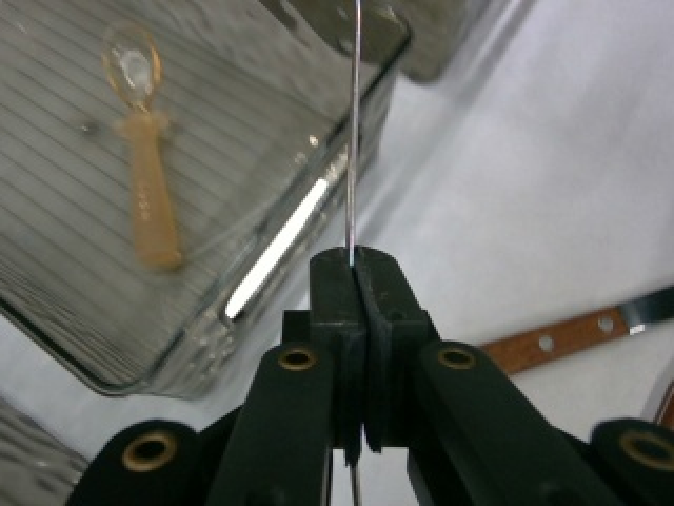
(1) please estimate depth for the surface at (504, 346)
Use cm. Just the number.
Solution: 19.0
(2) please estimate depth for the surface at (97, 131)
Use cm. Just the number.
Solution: 22.5
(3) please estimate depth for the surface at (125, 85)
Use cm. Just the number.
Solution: 23.5
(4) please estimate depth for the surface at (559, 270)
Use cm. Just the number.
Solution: 21.3
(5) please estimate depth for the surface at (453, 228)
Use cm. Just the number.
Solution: 21.8
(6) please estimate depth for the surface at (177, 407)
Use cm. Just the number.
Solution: 18.4
